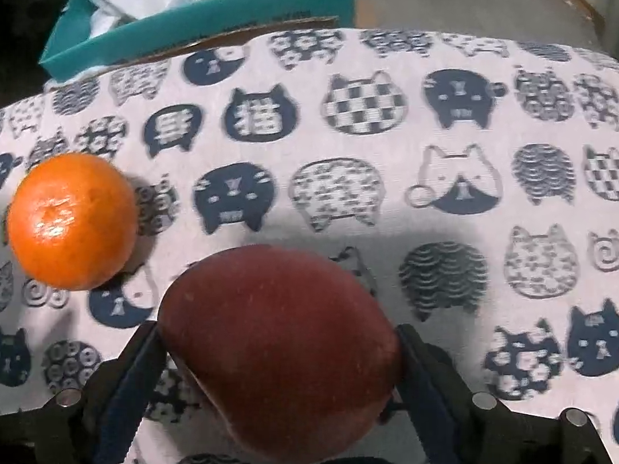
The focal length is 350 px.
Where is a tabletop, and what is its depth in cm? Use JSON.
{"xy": [549, 142], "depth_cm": 14.1}
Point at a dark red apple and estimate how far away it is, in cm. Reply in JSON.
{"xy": [286, 354], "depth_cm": 8.5}
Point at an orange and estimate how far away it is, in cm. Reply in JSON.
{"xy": [74, 222], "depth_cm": 12.5}
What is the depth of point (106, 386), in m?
0.08
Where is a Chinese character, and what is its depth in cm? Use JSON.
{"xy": [260, 116], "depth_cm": 17.2}
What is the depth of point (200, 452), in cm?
12.7
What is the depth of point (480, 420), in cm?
6.3
